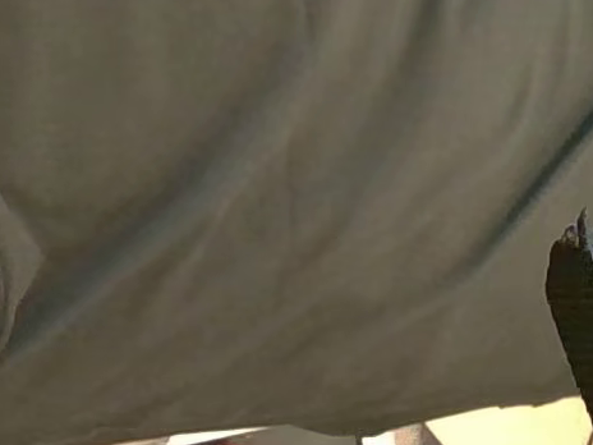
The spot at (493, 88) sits 280 millimetres from the camera.
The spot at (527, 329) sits 342 millimetres from the camera.
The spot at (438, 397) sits 360 millimetres from the camera.
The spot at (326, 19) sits 239 millimetres from the camera.
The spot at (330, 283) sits 266 millimetres from the camera.
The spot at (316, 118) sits 244 millimetres from the camera.
